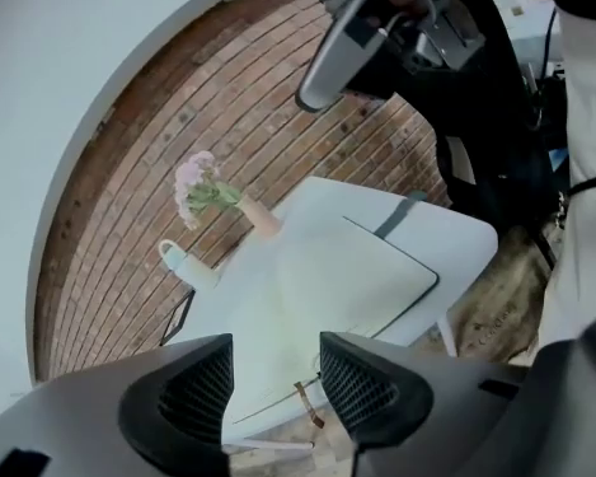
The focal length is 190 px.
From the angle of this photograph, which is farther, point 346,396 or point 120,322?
point 120,322

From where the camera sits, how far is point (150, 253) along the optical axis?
2.089 feet

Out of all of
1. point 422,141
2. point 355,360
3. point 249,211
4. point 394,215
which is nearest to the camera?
point 355,360

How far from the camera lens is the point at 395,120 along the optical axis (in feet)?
2.226

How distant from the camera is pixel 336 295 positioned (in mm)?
234

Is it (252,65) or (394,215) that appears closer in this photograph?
(394,215)

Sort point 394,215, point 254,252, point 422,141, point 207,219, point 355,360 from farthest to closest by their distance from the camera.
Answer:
point 422,141 → point 207,219 → point 254,252 → point 394,215 → point 355,360

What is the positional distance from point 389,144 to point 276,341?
818mm

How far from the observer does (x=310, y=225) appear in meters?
0.412

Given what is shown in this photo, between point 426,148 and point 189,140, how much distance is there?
982 mm

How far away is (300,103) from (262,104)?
56.6 centimetres

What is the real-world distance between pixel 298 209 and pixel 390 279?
14.64 inches

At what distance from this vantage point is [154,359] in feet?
0.178

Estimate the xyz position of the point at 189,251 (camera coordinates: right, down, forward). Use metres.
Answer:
(-0.421, 0.050, 0.678)

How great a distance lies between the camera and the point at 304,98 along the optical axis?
0.124 metres

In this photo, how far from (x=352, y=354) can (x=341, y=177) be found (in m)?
0.727

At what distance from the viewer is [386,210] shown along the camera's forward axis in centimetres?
27.7

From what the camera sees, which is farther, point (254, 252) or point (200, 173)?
point (254, 252)

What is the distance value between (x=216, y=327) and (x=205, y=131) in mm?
599

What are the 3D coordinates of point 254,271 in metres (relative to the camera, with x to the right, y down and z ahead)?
(-0.104, 0.080, 0.449)

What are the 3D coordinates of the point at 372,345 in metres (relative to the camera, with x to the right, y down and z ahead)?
(0.034, 0.047, 0.076)

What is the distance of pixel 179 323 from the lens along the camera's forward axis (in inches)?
21.76

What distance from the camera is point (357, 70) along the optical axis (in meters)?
0.107
